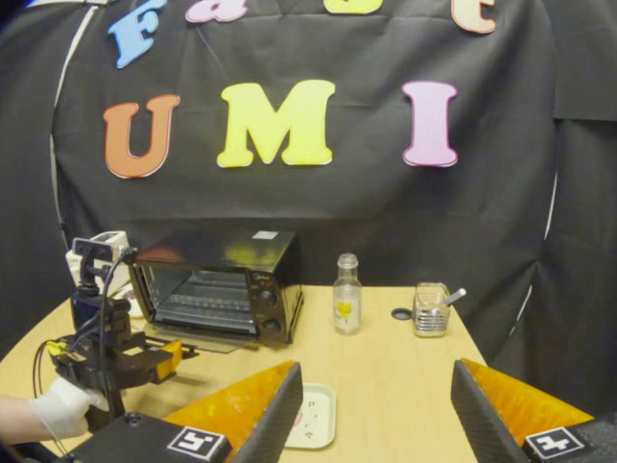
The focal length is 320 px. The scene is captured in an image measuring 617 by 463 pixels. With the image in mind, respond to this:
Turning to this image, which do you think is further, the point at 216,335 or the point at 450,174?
the point at 450,174

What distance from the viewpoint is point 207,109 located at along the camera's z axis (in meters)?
0.873

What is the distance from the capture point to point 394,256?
0.941m

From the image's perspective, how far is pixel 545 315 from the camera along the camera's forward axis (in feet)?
2.540

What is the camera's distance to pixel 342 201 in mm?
920

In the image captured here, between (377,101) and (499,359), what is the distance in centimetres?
120.6

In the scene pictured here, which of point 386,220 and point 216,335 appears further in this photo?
point 386,220

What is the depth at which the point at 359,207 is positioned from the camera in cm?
91.8

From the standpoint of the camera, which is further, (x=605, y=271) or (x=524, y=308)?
(x=524, y=308)

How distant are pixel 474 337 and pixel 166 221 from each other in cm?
121.4

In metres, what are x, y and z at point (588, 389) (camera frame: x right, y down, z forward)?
(0.755, 0.507, 0.469)

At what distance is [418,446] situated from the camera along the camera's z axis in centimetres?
30.5

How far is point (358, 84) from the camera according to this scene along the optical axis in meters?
0.834

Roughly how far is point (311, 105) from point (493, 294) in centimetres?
95.3

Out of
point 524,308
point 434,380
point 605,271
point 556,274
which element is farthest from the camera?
point 524,308

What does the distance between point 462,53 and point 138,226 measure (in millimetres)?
1273

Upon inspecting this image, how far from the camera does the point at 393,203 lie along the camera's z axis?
2.956 ft

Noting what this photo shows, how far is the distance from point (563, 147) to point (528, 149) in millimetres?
138

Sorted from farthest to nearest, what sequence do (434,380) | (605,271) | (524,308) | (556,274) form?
1. (524,308)
2. (556,274)
3. (605,271)
4. (434,380)

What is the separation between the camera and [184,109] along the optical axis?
2.842 feet

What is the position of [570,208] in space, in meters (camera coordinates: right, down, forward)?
(0.805, -0.098, 0.701)

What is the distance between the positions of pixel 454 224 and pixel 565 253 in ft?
1.304

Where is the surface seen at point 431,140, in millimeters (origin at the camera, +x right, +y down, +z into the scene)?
(356, -317, 835)
